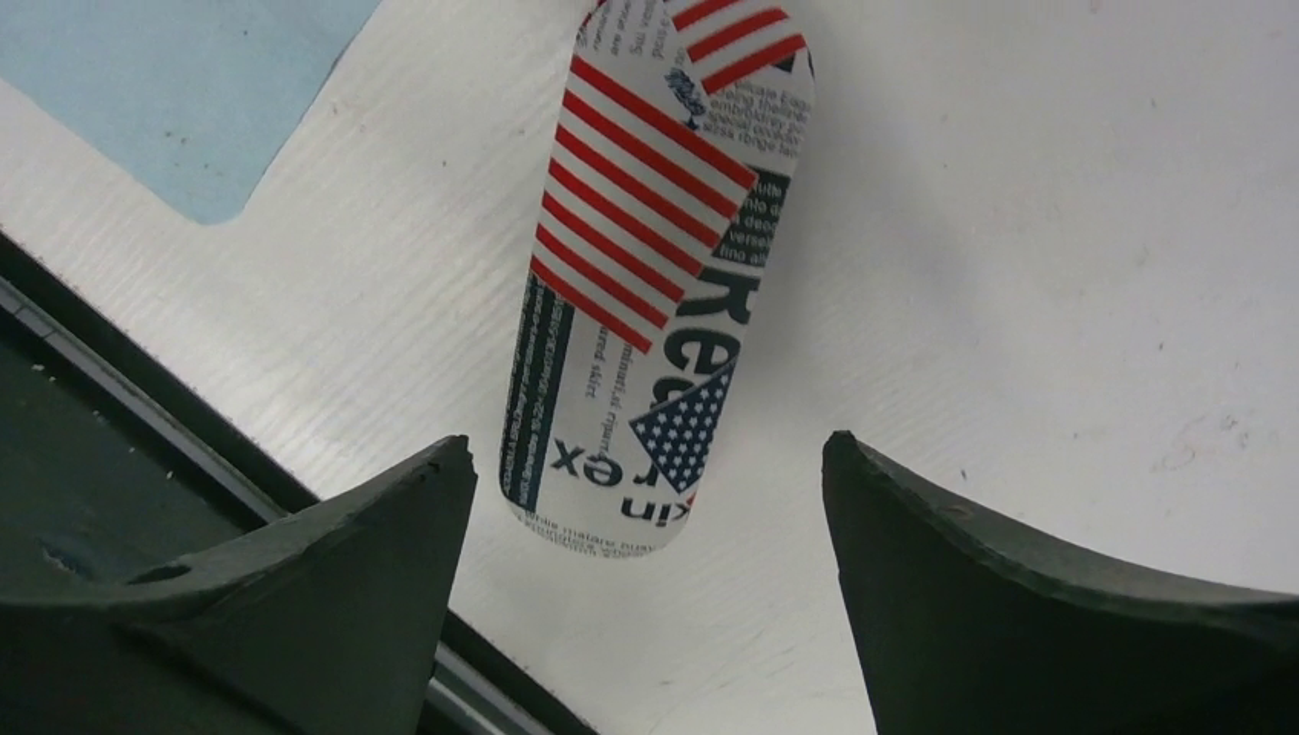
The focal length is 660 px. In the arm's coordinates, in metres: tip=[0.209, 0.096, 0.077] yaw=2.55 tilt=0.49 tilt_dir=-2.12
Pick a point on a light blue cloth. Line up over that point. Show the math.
Light blue cloth: at (183, 80)
Going straight down, the gripper lands at: (640, 406)
Offset right in the picture ≈ -0.125 m
Offset up in the picture ≈ 0.079 m
Picture right, in the arm's axes = (cos(yaw), sin(yaw)) = (cos(2.55), sin(2.55)) = (-0.830, 0.558)
Picture up, in the arm's axes = (-sin(yaw), cos(yaw)) = (-0.558, -0.830)
Move = offset right × picture right + offset up × picture up = -0.125 × (-0.830, 0.558) + 0.079 × (-0.558, -0.830) = (0.060, -0.135) m
New position = tip + move = (0.209, 0.096) + (0.060, -0.135) = (0.269, -0.039) m
Distance to move = √(0.060² + (-0.135)²) = 0.148 m
Lined up already (within 0.02 m)? 0.148 ≥ 0.02, so no
